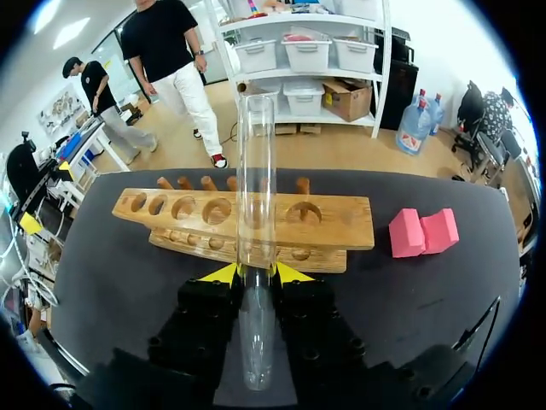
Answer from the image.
farthest of the surface at x=195, y=160 and the surface at x=253, y=211: surface at x=195, y=160
distance from the wooden rack located at x=324, y=227 to the surface at x=253, y=211 (centimeters): 4.3
farther from viewpoint the surface at x=171, y=177 vs the wooden rack located at x=324, y=227: surface at x=171, y=177
Euclidean distance the surface at x=404, y=108 to the surface at x=195, y=160 (centimeters): 198.0
the surface at x=121, y=154 z distance from camera (centimeters): 204.6
lens-to-surface at x=246, y=208 distance (centimeters): 10.4
the surface at x=246, y=208 → the surface at x=234, y=75 length (centimeters): 134.1
